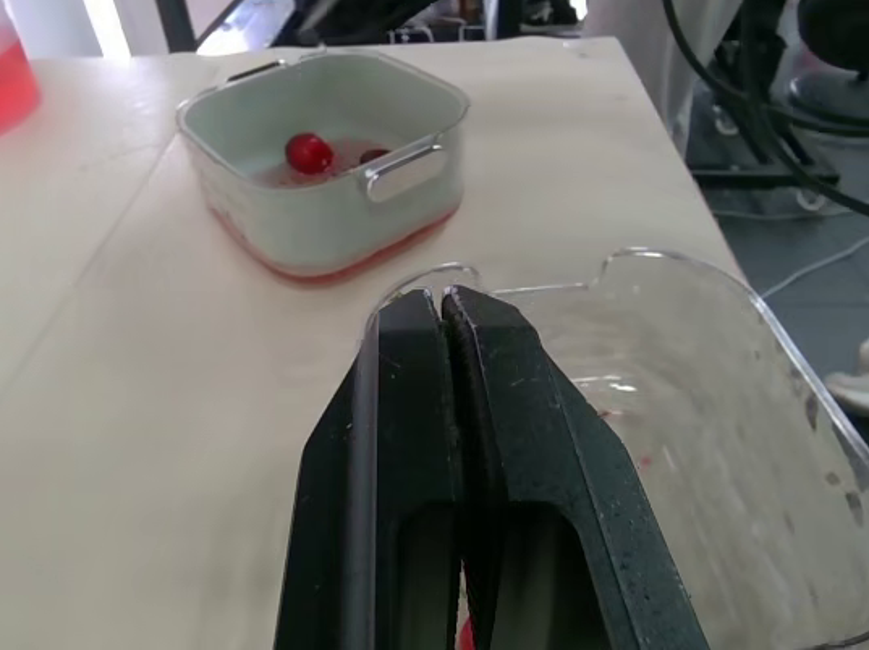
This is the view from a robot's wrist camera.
Measure the width of the cherry at x=308, y=156 from the image.
It measures about 30 millimeters.
Camera distance of the cherry at x=308, y=156?
About 418 millimeters.
